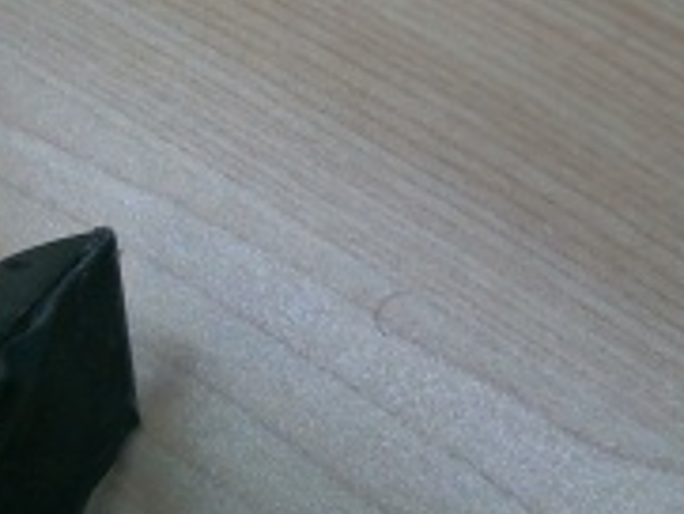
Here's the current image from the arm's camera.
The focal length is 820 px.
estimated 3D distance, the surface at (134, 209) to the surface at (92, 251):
3.4cm.
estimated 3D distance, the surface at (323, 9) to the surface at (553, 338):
6.1cm.
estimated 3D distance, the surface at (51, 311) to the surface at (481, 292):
5.3cm.
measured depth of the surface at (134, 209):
11.5cm.
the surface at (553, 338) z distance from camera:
10.2cm.
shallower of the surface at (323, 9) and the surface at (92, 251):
The surface at (92, 251).
